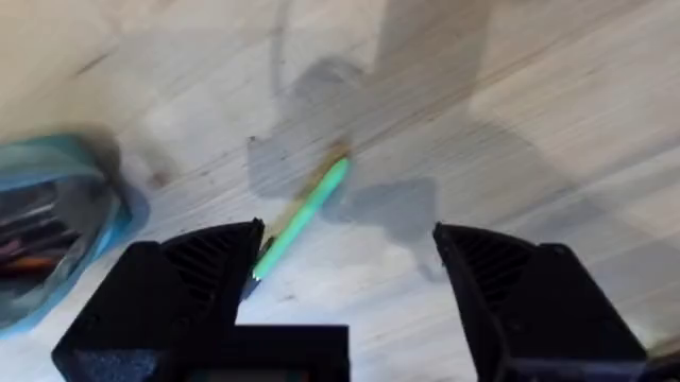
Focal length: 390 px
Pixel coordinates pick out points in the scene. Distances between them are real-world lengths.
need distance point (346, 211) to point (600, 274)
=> about 182 mm
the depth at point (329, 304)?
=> about 308 mm
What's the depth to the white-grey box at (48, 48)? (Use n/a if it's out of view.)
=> n/a
